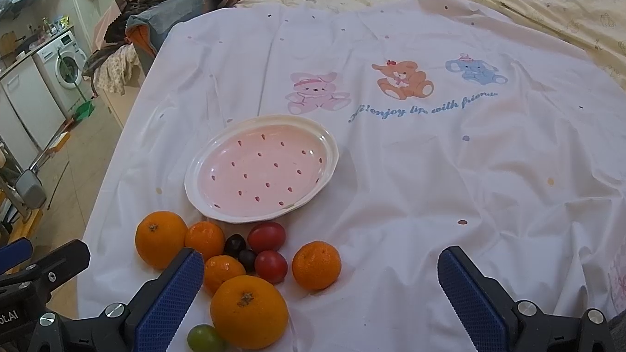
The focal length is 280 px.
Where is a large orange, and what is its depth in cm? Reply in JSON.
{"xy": [249, 314], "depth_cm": 17.6}
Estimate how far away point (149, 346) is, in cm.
6.0
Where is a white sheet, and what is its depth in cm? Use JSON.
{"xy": [559, 168], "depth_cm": 27.8}
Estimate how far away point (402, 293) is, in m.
0.21
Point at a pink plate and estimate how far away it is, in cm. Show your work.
Pixel: (264, 167)
Edge pixels: (190, 200), (332, 136)
Size in the image = √((332 - 190)² + (200 - 136)²) = 156 px
Actual size ≈ 19.7 cm
Depth = focal length · actual size / size in the image = 280 · 19.7 / 156 = 35.4 cm
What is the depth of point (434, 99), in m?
0.43
